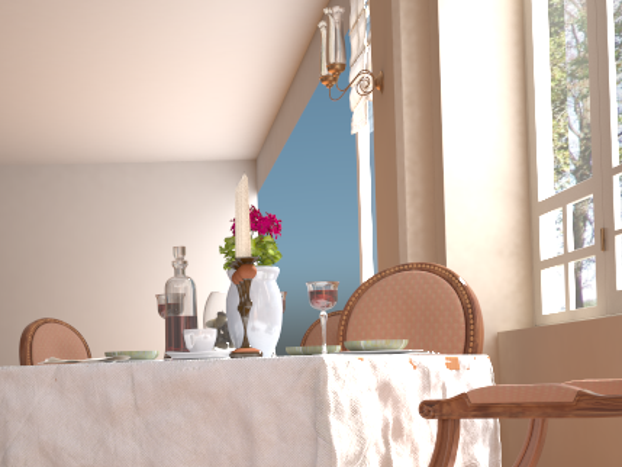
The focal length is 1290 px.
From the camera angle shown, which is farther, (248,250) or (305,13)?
(305,13)

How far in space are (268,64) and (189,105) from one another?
2129 mm

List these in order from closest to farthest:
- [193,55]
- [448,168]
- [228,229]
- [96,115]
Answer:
[448,168], [193,55], [96,115], [228,229]

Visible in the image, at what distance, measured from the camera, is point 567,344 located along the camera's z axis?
176 inches

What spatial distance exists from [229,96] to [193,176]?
4546mm

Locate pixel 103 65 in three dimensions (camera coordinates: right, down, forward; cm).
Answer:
(-222, -179, 1379)

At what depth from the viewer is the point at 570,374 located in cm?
444

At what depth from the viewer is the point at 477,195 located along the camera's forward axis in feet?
17.8

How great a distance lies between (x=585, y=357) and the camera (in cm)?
430

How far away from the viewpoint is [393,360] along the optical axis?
7.29 feet

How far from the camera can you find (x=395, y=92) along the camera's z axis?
222 inches

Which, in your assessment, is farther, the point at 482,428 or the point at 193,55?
the point at 193,55

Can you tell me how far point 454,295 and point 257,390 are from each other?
4.30 feet

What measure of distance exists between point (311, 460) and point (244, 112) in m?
14.7

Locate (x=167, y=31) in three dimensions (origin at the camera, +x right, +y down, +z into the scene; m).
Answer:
(-1.39, -1.95, 12.57)

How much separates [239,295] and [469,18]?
11.1ft

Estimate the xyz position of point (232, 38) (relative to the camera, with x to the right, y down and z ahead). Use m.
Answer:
(-0.79, -1.93, 12.98)

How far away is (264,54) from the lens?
13670mm

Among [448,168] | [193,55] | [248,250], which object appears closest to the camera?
[248,250]

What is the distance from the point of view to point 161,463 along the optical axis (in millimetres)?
2097

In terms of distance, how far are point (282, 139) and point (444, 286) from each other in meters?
13.0

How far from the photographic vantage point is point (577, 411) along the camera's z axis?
1.96 metres
